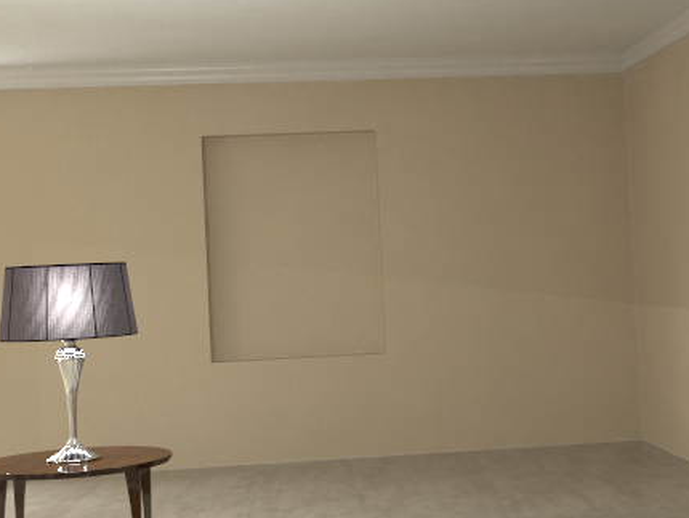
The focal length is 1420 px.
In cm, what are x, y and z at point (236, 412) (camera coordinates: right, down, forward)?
(-63, 90, 842)

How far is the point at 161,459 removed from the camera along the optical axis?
495cm

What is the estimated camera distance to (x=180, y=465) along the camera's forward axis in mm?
8407

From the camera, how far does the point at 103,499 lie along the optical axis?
7415 mm

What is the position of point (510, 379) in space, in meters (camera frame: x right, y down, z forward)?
(1.00, 0.72, 8.50)

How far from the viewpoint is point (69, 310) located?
485 centimetres

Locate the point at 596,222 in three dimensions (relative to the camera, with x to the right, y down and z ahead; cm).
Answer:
(153, -22, 854)

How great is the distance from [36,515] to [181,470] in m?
1.41

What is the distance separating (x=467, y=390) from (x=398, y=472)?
918 millimetres

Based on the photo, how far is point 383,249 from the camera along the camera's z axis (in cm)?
847

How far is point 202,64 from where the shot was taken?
27.6 feet

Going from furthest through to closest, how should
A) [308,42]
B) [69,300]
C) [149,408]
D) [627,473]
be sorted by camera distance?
[149,408]
[308,42]
[627,473]
[69,300]

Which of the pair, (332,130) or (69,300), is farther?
(332,130)

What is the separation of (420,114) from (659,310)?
1.83 meters

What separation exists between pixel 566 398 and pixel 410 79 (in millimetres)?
2138

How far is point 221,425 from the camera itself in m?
8.42

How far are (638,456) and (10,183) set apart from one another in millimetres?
3926

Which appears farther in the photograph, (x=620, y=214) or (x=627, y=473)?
(x=620, y=214)

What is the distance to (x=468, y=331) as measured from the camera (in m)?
8.50

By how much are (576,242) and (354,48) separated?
1800 millimetres

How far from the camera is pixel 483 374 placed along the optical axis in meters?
8.49

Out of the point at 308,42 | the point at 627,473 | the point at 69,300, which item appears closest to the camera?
the point at 69,300
